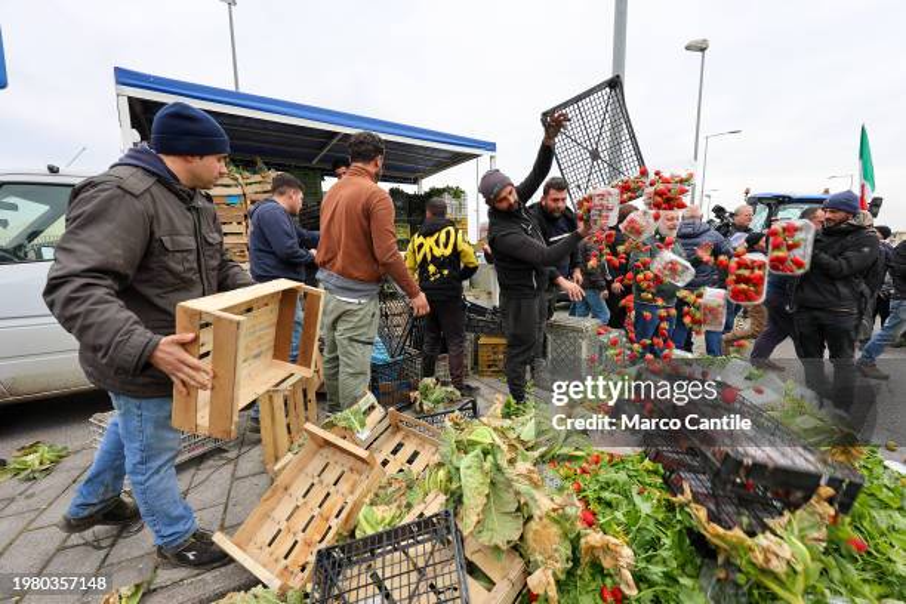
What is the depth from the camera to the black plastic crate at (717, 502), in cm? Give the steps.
Edge pixels: (666, 470), (773, 518)
Actual span across the line of sight ≈ 35.7 cm
Apparent span = √((773 − 666)² + (518 − 470)²) = 117 px
Focal length ≈ 410 px
Depth = focal length × actual span ÷ apparent span = 410 × 35.7 ÷ 117 = 125.1 cm
